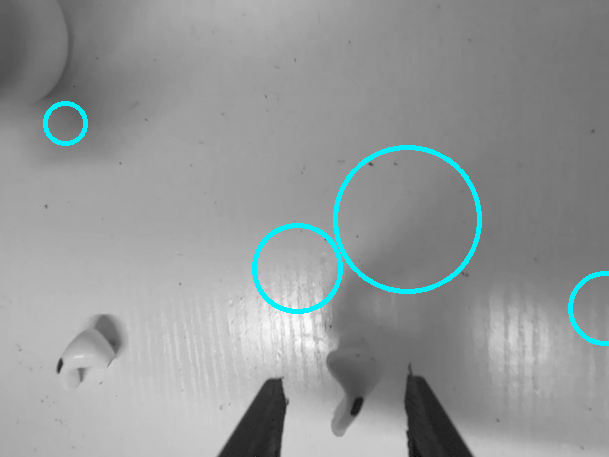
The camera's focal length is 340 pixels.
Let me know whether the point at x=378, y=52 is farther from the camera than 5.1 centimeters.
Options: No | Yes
Yes
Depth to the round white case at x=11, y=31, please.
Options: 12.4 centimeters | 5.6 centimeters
12.4 centimeters
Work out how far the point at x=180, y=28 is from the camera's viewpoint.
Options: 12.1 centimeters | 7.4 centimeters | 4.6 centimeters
12.1 centimeters
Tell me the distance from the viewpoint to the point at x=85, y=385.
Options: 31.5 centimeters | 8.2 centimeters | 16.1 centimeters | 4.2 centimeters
16.1 centimeters
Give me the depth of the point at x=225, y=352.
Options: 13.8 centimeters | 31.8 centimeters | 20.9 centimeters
13.8 centimeters
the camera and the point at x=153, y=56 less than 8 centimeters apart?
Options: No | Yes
No
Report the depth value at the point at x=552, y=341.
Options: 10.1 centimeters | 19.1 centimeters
10.1 centimeters
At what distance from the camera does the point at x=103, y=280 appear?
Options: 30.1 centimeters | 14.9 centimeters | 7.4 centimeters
14.9 centimeters
